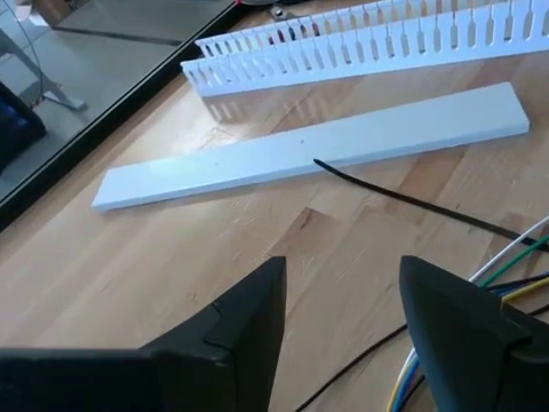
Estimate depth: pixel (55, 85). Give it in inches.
It's about 134.9 in away.
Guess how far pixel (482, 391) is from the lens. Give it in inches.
About 2.4 in.
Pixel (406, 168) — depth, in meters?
Around 0.278 m.
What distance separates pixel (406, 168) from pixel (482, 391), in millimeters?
234 mm
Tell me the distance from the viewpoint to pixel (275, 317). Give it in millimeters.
86 mm.
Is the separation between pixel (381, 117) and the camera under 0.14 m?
No.
